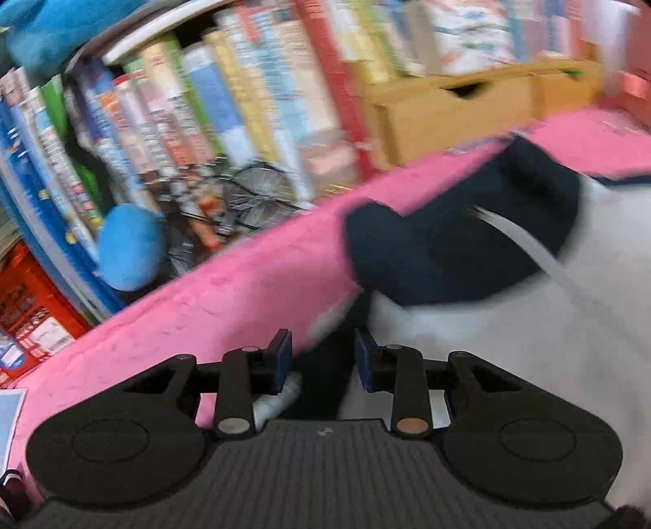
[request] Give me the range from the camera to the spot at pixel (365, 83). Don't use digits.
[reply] two hundred forty-six millimetres
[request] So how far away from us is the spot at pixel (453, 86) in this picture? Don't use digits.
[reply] two hundred fifty-three millimetres
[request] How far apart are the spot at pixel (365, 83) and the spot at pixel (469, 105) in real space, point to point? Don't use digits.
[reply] one hundred nineteen millimetres
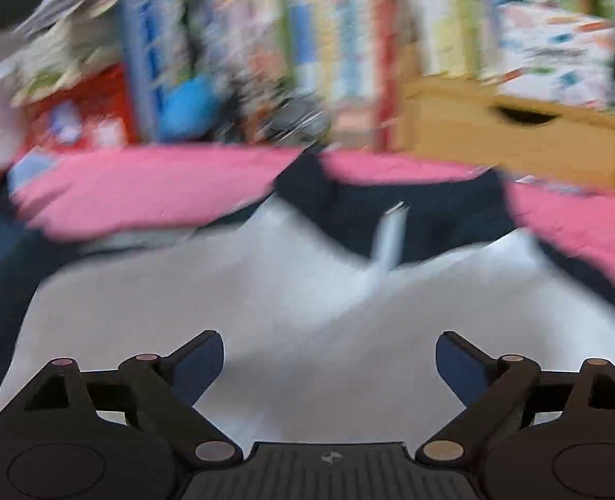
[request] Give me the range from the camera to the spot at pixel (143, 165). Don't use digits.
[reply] four hundred sixty-three millimetres
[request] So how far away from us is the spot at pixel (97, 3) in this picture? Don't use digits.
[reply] four hundred two millimetres
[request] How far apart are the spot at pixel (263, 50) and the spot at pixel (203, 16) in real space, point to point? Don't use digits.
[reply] ninety-two millimetres
